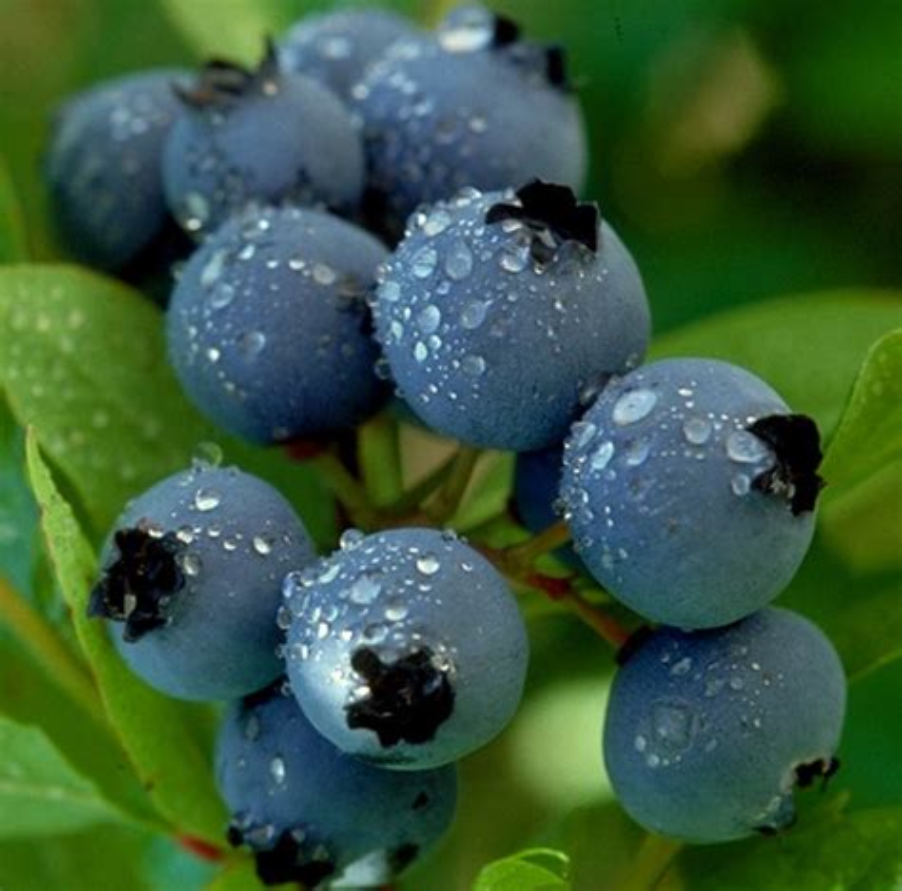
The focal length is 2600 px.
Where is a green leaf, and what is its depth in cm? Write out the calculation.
Pixel: (126, 693)
Opposite edges: (27, 438), (214, 842)
Size in the image = sqrt((214 - 27)**2 + (842 - 438)**2) = 445 px
Actual size ~ 2.3 cm
Depth = focal length * actual size / size in the image = 2600 * 2.3 / 445 = 13.4 cm
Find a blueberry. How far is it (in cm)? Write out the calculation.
Pixel: (509, 315)
Opposite edges: (402, 391), (617, 238)
Size in the image = sqrt((617 - 402)**2 + (391 - 238)**2) = 264 px
Actual size ~ 1.2 cm
Depth = focal length * actual size / size in the image = 2600 * 1.2 / 264 = 11.8 cm
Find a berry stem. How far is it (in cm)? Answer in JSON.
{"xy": [381, 459], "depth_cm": 14.6}
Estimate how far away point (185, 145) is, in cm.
14.3
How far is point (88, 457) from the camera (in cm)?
14.4
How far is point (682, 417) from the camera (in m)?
0.117
